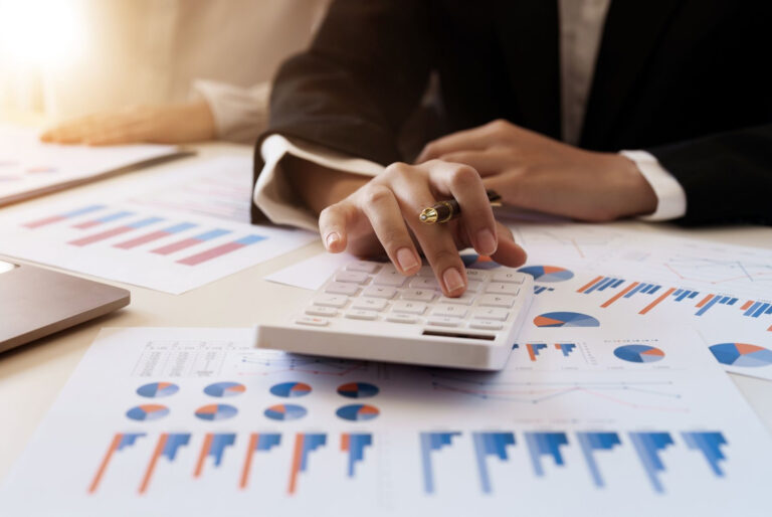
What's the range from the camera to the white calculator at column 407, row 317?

47.3 cm

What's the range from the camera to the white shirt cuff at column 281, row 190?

67.0 cm

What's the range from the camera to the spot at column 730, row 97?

84.8 cm

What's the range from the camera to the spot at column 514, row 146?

69.6 cm

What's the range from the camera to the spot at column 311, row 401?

44.5 cm

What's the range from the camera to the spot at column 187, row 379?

45.8 cm

